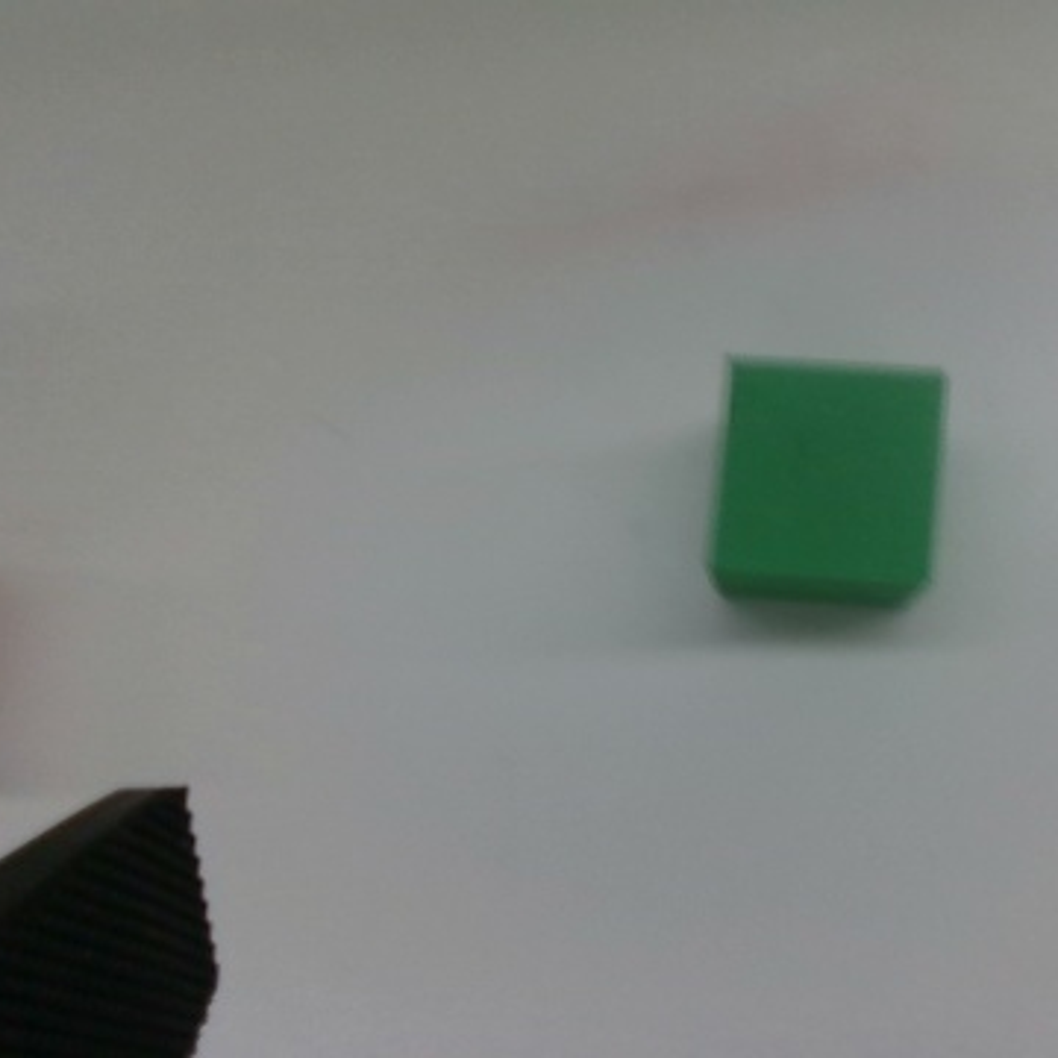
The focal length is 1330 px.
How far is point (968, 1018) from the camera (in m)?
0.33
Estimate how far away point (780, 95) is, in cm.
36.8
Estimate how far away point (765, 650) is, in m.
0.34
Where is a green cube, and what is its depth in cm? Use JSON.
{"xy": [830, 477], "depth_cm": 29.4}
